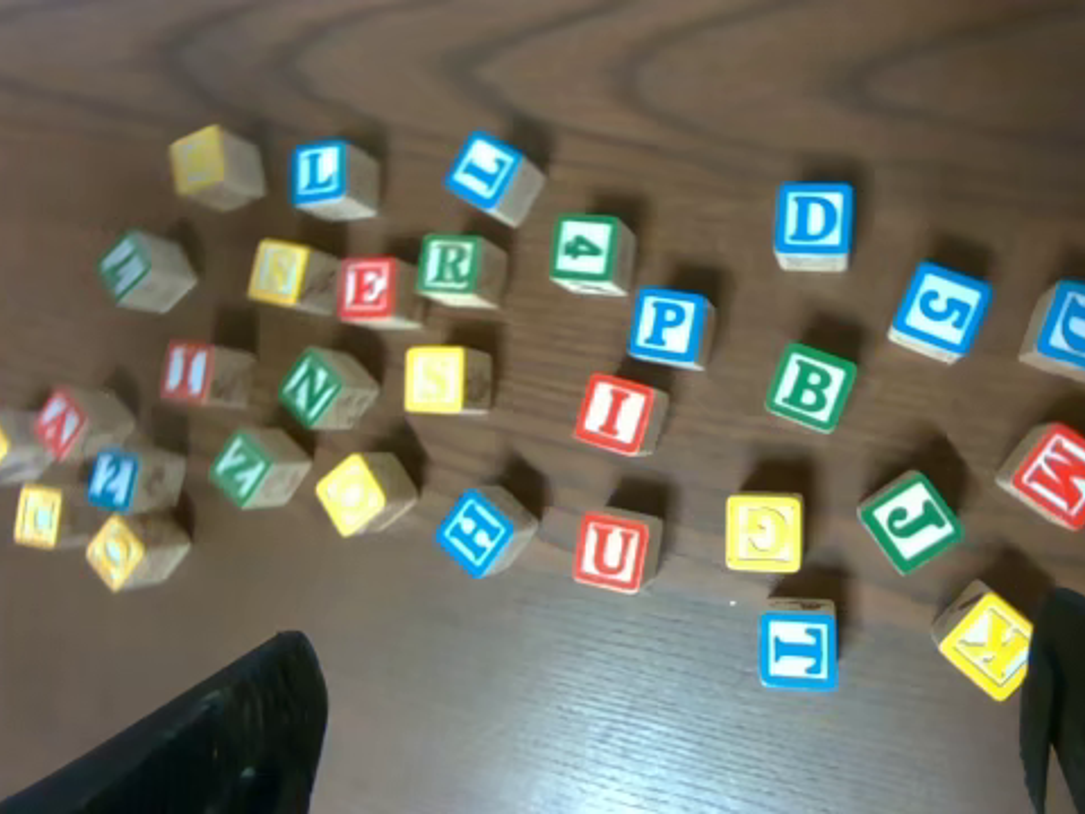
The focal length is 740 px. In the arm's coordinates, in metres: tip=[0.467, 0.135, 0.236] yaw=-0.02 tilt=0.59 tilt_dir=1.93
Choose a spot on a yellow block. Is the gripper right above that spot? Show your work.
Yellow block: pixel (765, 516)
Spot straight below the gripper: (776, 547)
Offset right in the picture: about -0.004 m
Offset up in the picture: about 0.012 m
Picture right, in the arm's axes = (cos(yaw), sin(yaw)) = (cos(-0.02), sin(-0.02)) = (1.000, -0.020)
Picture up, in the arm's axes = (-sin(yaw), cos(yaw)) = (0.020, 1.000)
Move = offset right * picture right + offset up * picture up = -0.004 * (1.000, -0.020) + 0.012 * (0.020, 1.000) = (-0.004, 0.012) m
New position = tip + move = (0.467, 0.135) + (-0.004, 0.012) = (0.463, 0.147) m
Length of the move = sqrt((-0.004)^2 + 0.012^2) = 0.013 m
Lined up (within 0.02 m)? 0.013 < 0.02, so yes
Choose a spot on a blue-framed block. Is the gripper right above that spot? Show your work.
Blue-framed block: pixel (821, 625)
Spot straight below the gripper: (776, 547)
Offset right in the picture: about 0.018 m
Offset up in the picture: about -0.031 m
Picture right, in the arm's axes = (cos(yaw), sin(yaw)) = (cos(-0.02), sin(-0.02)) = (1.000, -0.020)
Picture up, in the arm's axes = (-sin(yaw), cos(yaw)) = (0.020, 1.000)
Move = offset right * picture right + offset up * picture up = 0.018 * (1.000, -0.020) + (-0.031) * (0.020, 1.000) = (0.017, -0.031) m
New position = tip + move = (0.467, 0.135) + (0.017, -0.031) = (0.484, 0.104) m
Length of the move = sqrt(0.017^2 + (-0.031)^2) = 0.035 m
Lined up (within 0.02 m)? 0.035 >= 0.02, so no
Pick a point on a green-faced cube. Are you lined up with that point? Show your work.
Green-faced cube: pixel (907, 516)
Spot straight below the gripper: (776, 547)
Offset right in the picture: about 0.052 m
Offset up in the picture: about 0.013 m
Picture right, in the arm's axes = (cos(yaw), sin(yaw)) = (cos(-0.02), sin(-0.02)) = (1.000, -0.020)
Picture up, in the arm's axes = (-sin(yaw), cos(yaw)) = (0.020, 1.000)
Move = offset right * picture right + offset up * picture up = 0.052 * (1.000, -0.020) + 0.013 * (0.020, 1.000) = (0.052, 0.012) m
New position = tip + move = (0.467, 0.135) + (0.052, 0.012) = (0.519, 0.147) m
Length of the move = sqrt(0.052^2 + 0.012^2) = 0.053 m
Lined up (within 0.02 m)? 0.053 >= 0.02, so no
